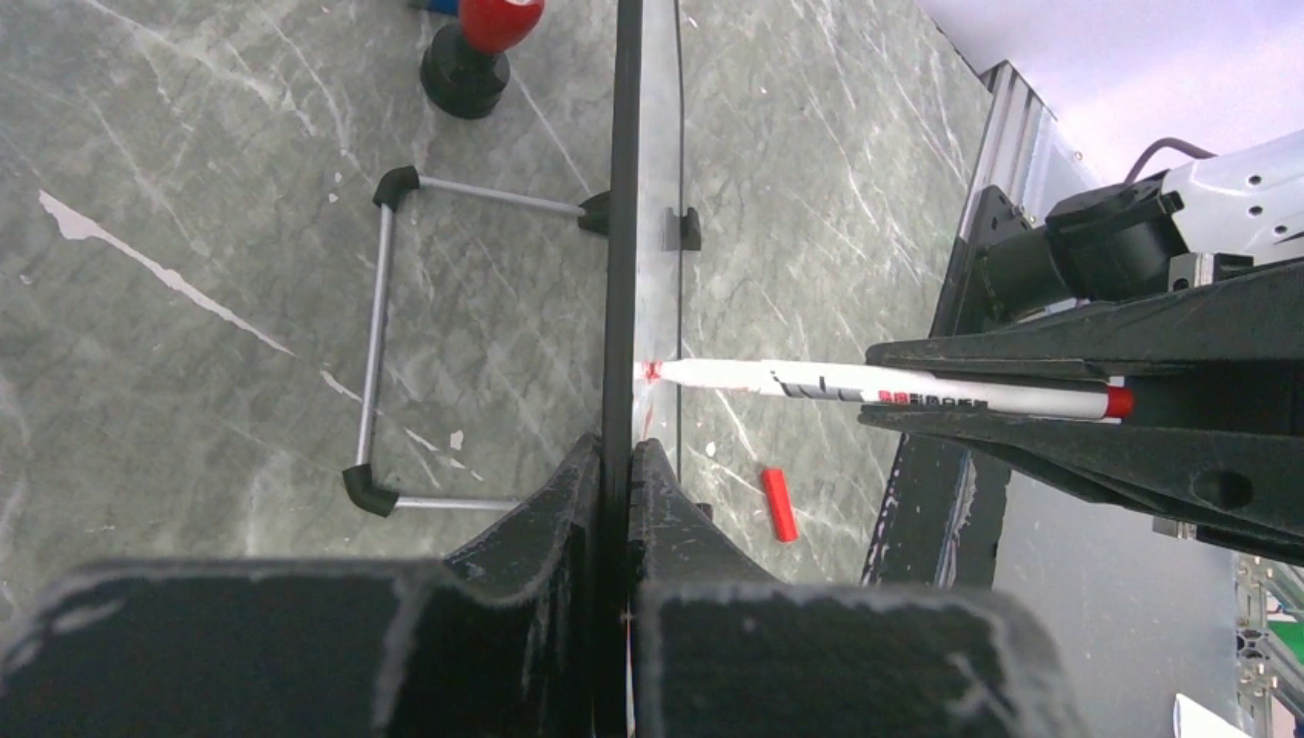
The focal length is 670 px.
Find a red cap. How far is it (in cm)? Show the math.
Location: (772, 477)
Edges: (770, 470), (788, 541)
Apparent size = sqrt((788 - 770)**2 + (541 - 470)**2) = 73 px
Real size ~ 4.2 cm
Distance = focal length * real size / apparent size = 670 * 4.2 / 73 = 38.5 cm
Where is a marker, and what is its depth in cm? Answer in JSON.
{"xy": [871, 385], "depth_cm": 17.6}
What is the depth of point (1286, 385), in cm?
14.6
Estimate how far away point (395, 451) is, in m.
0.28
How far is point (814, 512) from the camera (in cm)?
40.1
